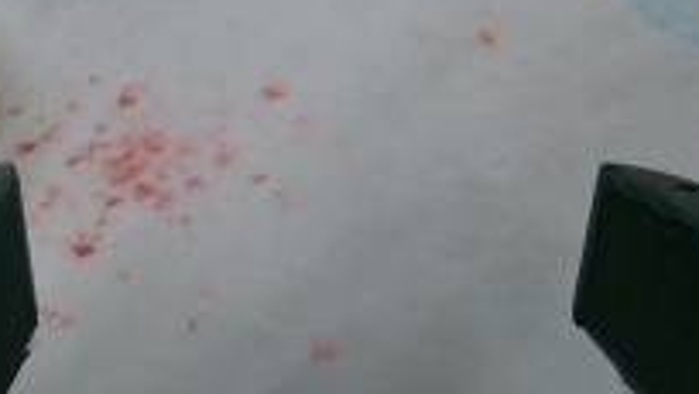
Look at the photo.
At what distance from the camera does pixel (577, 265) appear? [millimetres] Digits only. 134
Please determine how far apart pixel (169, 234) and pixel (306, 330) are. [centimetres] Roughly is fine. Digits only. 3
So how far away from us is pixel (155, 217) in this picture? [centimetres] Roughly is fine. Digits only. 15
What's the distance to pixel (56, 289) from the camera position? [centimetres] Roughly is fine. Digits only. 14
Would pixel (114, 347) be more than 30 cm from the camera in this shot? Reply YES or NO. NO
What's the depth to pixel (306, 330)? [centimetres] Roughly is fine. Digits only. 13
